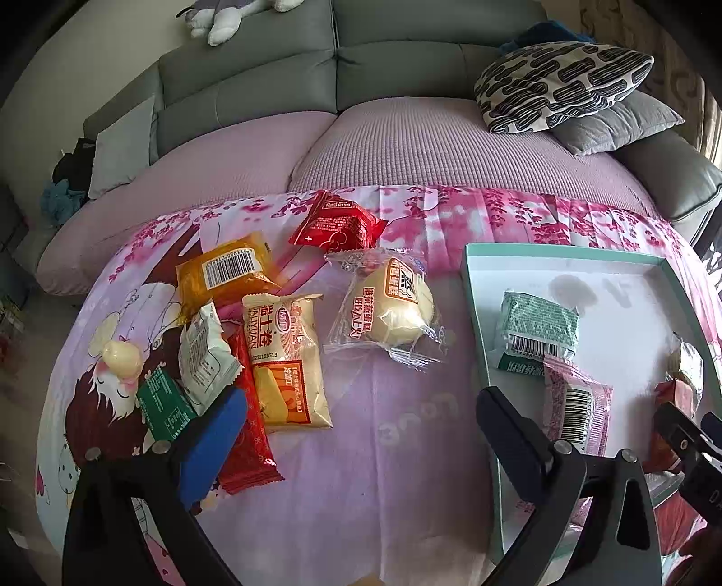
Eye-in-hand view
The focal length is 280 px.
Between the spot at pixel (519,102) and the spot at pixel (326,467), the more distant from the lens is the spot at pixel (519,102).
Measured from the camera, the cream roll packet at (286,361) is 175 mm away.
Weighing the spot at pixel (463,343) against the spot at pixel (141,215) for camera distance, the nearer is the spot at pixel (463,343).
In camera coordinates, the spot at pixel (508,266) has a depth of 219 mm.
